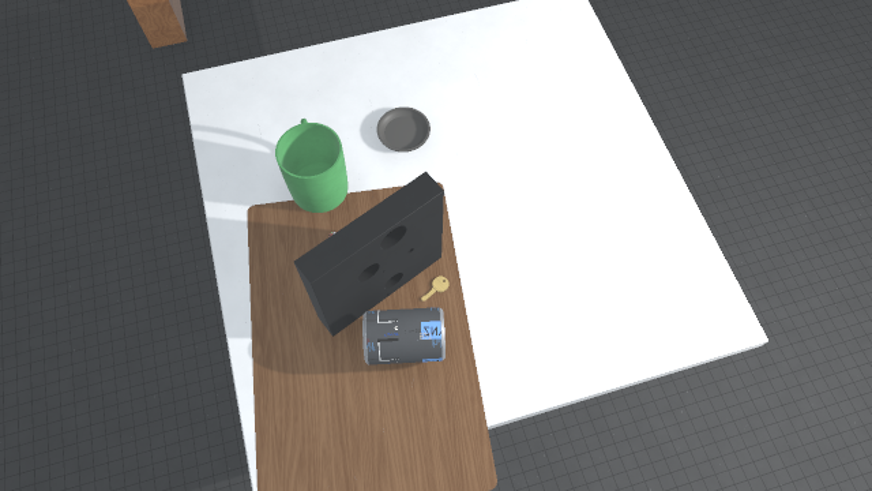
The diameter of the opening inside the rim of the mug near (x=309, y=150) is 9.1 cm.
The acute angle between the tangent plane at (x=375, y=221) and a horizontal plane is 0°.
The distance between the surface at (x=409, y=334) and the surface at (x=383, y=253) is 11.9 cm.
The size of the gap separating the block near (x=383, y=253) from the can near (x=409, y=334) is 1.4 cm.
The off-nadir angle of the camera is 26°.
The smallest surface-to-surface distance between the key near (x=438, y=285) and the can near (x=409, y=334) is 3.6 cm.
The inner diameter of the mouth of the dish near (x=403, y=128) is 8.2 cm.
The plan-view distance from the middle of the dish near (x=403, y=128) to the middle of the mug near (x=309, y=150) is 17.0 cm.
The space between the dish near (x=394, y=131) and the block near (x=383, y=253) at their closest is 15.8 cm.
